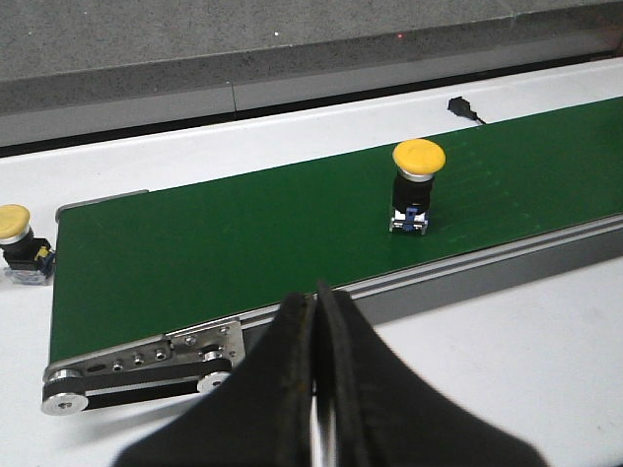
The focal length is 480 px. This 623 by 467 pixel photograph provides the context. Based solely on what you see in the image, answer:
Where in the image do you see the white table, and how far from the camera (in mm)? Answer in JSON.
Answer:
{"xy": [511, 362], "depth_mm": 400}

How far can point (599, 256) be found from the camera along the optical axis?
1.512ft

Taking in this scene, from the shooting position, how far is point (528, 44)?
66.3 centimetres

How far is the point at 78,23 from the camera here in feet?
1.964

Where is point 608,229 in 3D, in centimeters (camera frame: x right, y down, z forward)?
(25.9, -0.4, 42.4)

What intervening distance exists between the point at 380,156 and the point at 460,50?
27.2 cm

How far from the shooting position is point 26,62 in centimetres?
53.4

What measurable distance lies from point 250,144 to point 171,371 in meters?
0.324

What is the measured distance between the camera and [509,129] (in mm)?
491

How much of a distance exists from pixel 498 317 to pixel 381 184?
0.154 meters

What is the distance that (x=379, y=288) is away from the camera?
383 mm

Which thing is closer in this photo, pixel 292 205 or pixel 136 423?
pixel 136 423

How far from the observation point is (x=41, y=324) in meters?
0.426

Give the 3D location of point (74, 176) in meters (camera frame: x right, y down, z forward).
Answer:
(-0.269, -0.064, 0.550)

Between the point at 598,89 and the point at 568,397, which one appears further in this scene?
the point at 598,89

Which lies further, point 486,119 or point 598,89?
point 598,89

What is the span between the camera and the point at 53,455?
0.356 metres

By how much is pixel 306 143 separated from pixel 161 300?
0.301m
